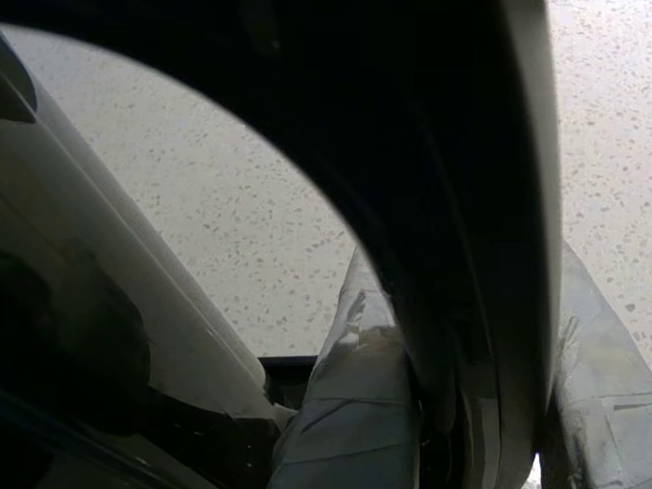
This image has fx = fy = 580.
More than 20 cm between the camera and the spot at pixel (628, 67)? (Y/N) Y.
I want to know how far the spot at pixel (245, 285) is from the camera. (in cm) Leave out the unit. 29.9
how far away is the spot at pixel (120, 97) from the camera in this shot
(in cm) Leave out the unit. 42.3
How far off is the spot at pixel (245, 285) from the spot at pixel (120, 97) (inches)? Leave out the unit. 7.8
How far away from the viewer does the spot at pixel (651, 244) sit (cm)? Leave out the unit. 26.0
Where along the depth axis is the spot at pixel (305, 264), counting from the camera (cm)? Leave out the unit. 30.0
